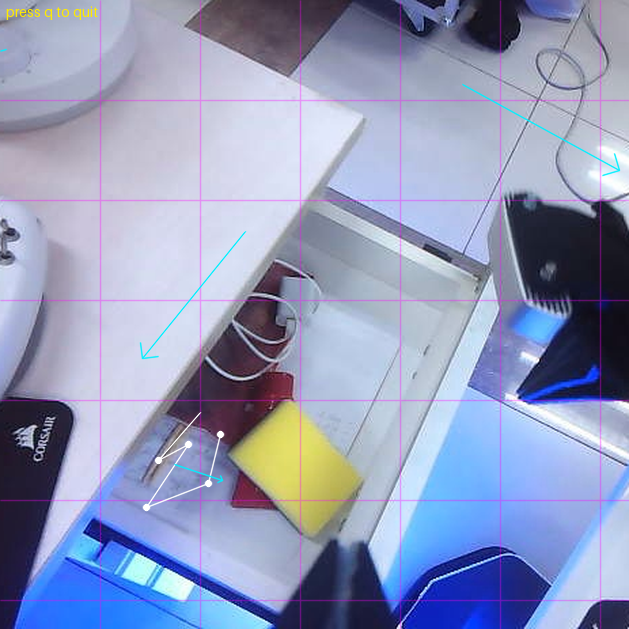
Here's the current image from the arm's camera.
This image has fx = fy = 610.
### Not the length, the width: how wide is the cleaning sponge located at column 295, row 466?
~6.9 cm

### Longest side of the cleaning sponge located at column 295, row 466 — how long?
~10.9 cm

